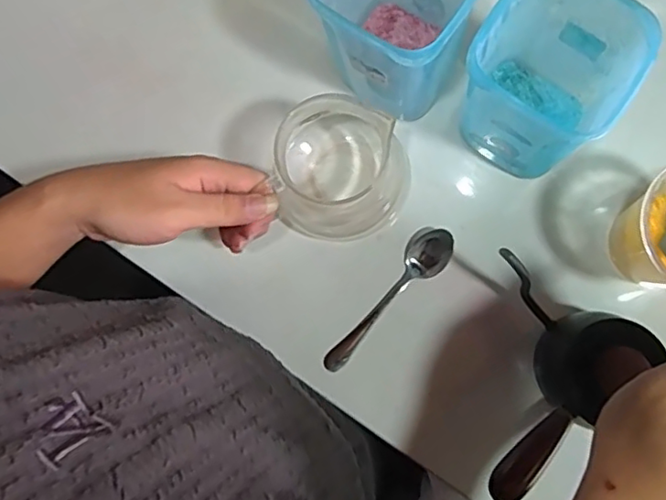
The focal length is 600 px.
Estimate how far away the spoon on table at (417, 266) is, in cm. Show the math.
Edge pixels: (442, 228), (337, 372)
Physical size ~ 13.9 cm
Apparent size = sqrt((442 - 337)**2 + (372 - 228)**2) = 178 px
Depth = focal length * physical size / apparent size = 600 * 13.9 / 178 = 46.9 cm
